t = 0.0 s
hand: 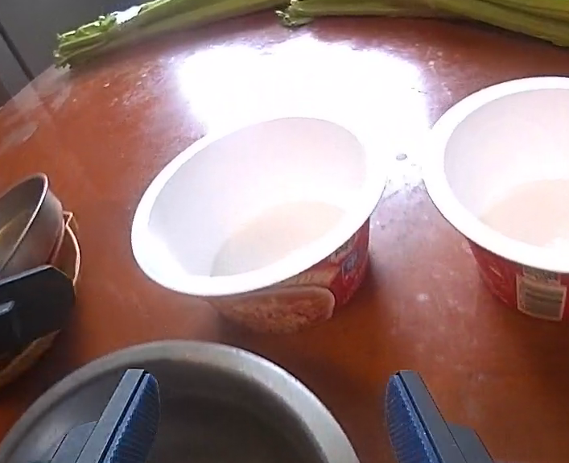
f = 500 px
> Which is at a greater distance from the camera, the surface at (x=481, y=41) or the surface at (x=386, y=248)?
surface at (x=481, y=41)
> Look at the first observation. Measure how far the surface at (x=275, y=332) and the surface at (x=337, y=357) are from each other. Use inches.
1.2
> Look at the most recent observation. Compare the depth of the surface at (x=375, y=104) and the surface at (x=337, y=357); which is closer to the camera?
surface at (x=337, y=357)
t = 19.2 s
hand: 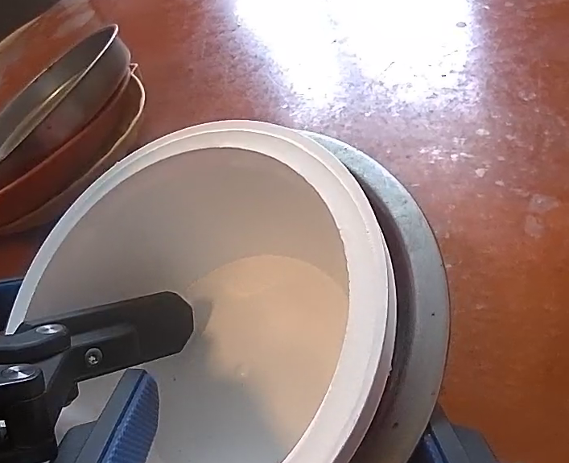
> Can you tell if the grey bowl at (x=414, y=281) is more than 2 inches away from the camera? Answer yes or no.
yes
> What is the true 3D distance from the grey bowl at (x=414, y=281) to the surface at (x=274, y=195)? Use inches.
1.8
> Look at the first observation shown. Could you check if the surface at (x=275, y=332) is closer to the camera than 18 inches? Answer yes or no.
yes
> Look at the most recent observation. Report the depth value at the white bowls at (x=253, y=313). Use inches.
5.6
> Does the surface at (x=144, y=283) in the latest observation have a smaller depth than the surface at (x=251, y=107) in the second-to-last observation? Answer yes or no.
yes
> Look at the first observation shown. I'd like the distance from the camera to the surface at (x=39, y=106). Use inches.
21.7
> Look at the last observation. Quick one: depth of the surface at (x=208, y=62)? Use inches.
12.4
